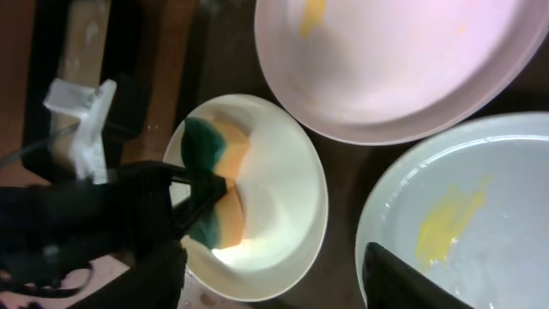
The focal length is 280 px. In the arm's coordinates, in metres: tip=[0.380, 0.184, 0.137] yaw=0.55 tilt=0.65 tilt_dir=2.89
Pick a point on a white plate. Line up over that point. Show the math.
White plate: at (486, 157)
Going straight down, the gripper lands at: (357, 201)
Offset right in the picture: about 0.084 m
Offset up in the picture: about 0.035 m
Picture right, in the arm's axes = (cos(yaw), sin(yaw)) = (cos(0.55), sin(0.55)) = (0.853, 0.523)
Picture up, in the arm's axes = (-sin(yaw), cos(yaw)) = (-0.523, 0.853)
Move = offset right * picture right + offset up * picture up = 0.084 * (0.853, 0.523) + 0.035 * (-0.523, 0.853) = (0.053, 0.074) m
Goal = tip + move = (0.380, 0.184) + (0.053, 0.074) = (0.433, 0.258) m
Length of the move = sqrt(0.053^2 + 0.074^2) = 0.091 m
Lined up before moving (within 0.02 m)? 0.091 >= 0.02, so no
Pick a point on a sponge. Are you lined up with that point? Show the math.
Sponge: at (214, 142)
Going straight down, the gripper lands at: (357, 201)
Offset right in the picture: about -0.110 m
Offset up in the picture: about 0.049 m
Picture right, in the arm's axes = (cos(yaw), sin(yaw)) = (cos(0.55), sin(0.55)) = (0.853, 0.523)
Picture up, in the arm's axes = (-sin(yaw), cos(yaw)) = (-0.523, 0.853)
Move = offset right * picture right + offset up * picture up = -0.110 * (0.853, 0.523) + 0.049 * (-0.523, 0.853) = (-0.119, -0.016) m
Goal = tip + move = (0.380, 0.184) + (-0.119, -0.016) = (0.261, 0.168) m
Length of the move = sqrt((-0.119)^2 + (-0.016)^2) = 0.120 m
Lined up (within 0.02 m)? 0.120 >= 0.02, so no
